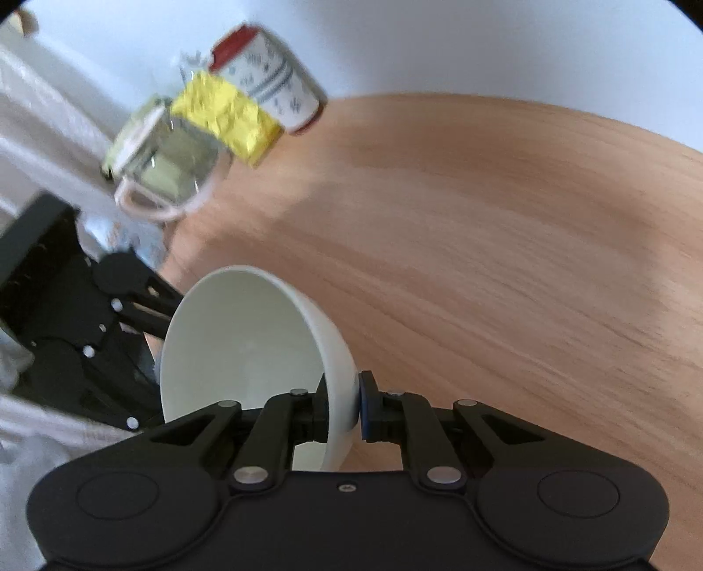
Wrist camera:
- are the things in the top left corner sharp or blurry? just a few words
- a bit blurry
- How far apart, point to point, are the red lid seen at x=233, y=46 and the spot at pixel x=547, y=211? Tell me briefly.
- From the red lid seen at x=233, y=46 to the spot at pixel x=547, y=211 it is 38.5 centimeters.
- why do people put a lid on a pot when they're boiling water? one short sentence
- it keeps the heat in so the water boils faster.
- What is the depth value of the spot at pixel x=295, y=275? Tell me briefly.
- The spot at pixel x=295, y=275 has a depth from the camera of 33.0 centimeters.
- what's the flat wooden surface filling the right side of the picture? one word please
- table
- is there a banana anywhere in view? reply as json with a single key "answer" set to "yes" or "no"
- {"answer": "no"}
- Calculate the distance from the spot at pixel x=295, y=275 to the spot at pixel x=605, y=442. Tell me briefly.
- Going straight from the spot at pixel x=295, y=275 to the spot at pixel x=605, y=442 covers 30.3 centimeters.
